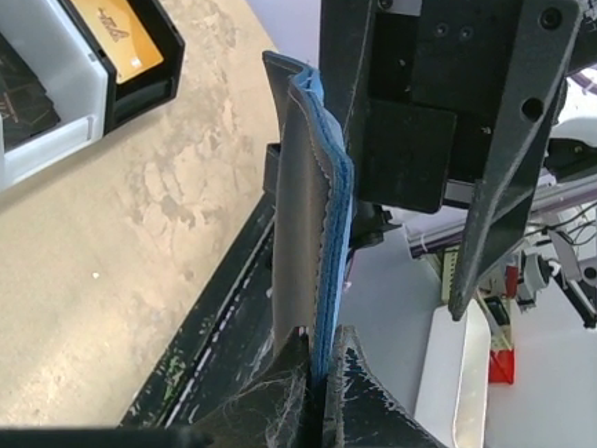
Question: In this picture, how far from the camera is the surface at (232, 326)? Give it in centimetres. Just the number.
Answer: 60.4

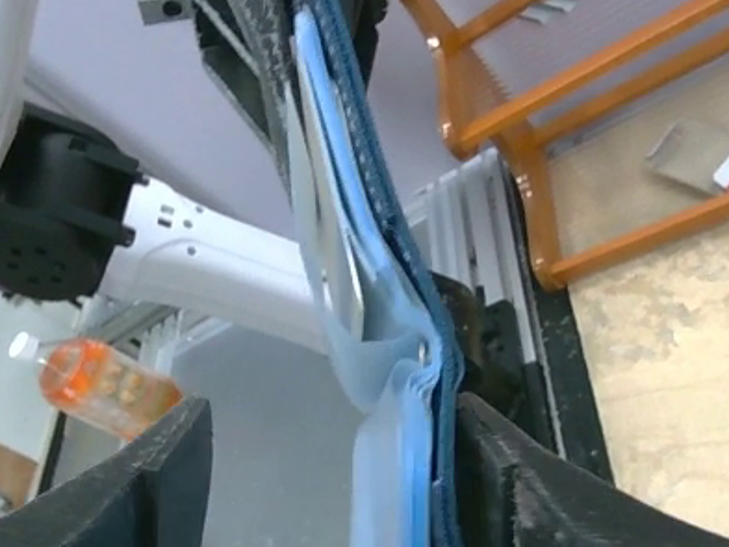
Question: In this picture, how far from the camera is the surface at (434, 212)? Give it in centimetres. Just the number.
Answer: 77.9

